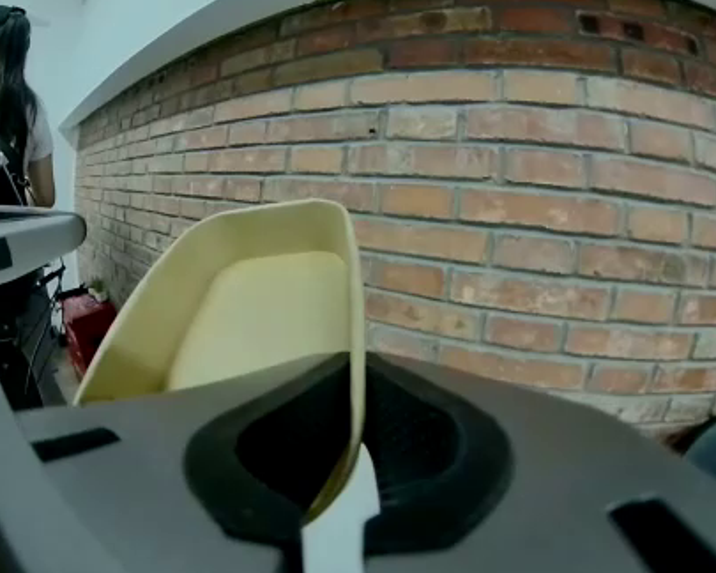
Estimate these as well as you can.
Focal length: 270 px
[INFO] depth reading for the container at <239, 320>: 17 cm
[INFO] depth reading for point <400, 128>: 34 cm
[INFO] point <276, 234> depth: 18 cm
